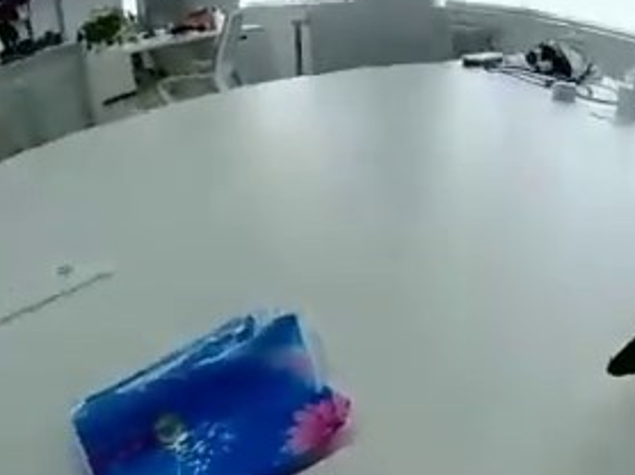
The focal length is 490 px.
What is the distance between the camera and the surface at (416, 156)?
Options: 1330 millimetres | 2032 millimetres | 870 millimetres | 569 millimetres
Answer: 569 millimetres
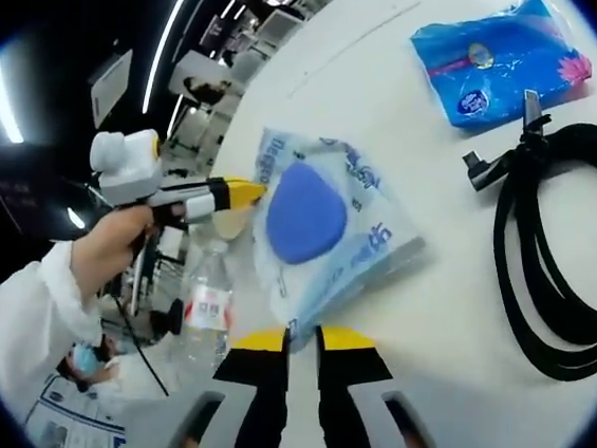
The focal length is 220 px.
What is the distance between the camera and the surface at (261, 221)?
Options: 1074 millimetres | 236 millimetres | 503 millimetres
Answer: 236 millimetres
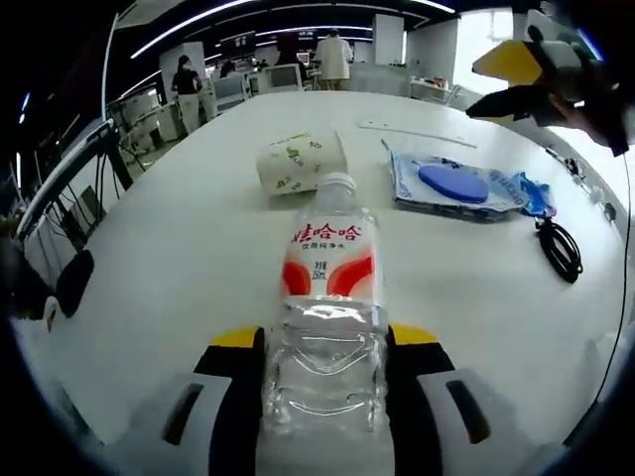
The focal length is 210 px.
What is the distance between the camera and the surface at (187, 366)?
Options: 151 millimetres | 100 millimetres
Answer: 100 millimetres
